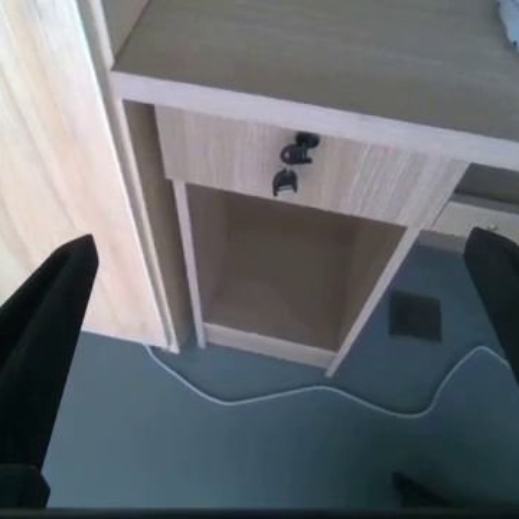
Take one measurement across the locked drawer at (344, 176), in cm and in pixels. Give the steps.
Physical size ≈ 28.5 cm
Edge pixels: (161, 142), (448, 196)
Size in pixels = √((448 − 161)² + (196 − 142)²) = 292 px
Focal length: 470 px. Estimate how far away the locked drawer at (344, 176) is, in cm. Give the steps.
Depth = focal length × physical size ÷ size in pixels = 470 × 28.5 ÷ 292 = 45.9 cm
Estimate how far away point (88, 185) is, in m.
0.521
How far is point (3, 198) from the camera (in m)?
0.580
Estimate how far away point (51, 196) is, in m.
0.556
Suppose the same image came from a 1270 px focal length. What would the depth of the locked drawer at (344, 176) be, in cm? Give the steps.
Depth = focal length × physical size ÷ size in pixels = 1270 × 28.5 ÷ 292 = 124.0 cm
